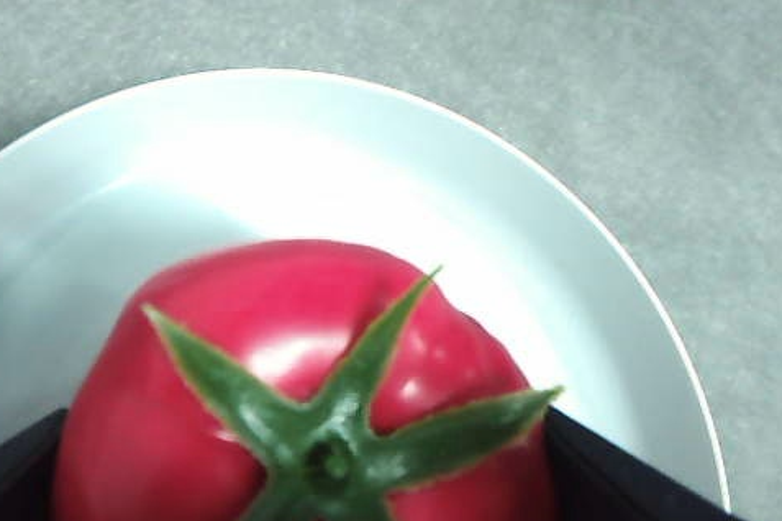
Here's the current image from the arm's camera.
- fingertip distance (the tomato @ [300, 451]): 37 millimeters
